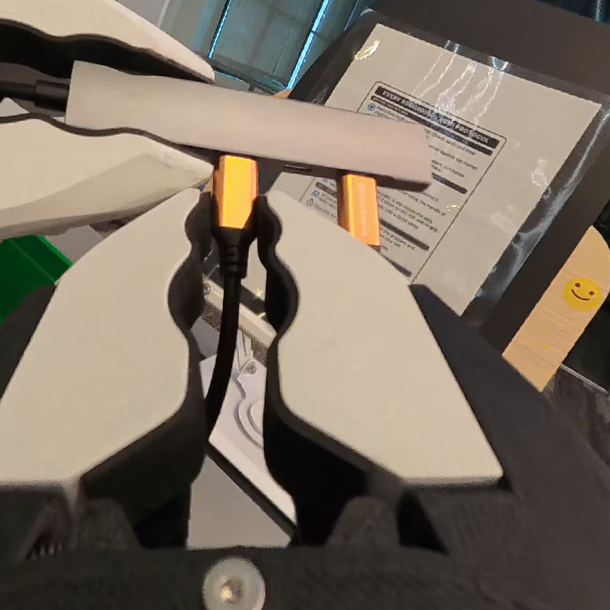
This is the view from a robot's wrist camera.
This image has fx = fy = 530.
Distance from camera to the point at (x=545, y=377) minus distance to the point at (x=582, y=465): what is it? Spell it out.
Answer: Thirty-six centimetres
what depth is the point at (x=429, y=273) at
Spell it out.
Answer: Forty-five centimetres
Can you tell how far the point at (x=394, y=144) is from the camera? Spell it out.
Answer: Fifteen centimetres
